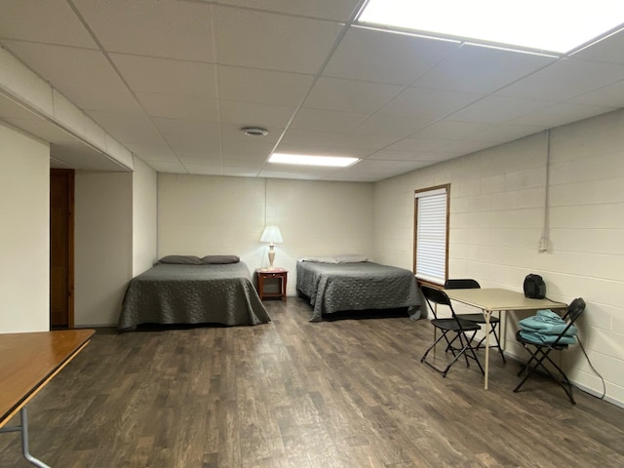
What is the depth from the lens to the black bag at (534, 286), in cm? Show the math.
Edges: (534, 273), (535, 299)
Physical size parallel to the image plane ≈ 23.4 cm
Size in the image = √((535 - 534)² + (299 - 273)²) = 26 px
Focal length ≈ 340 px
Depth = focal length × physical size / size in the image = 340 × 23.4 / 26 = 306.0 cm
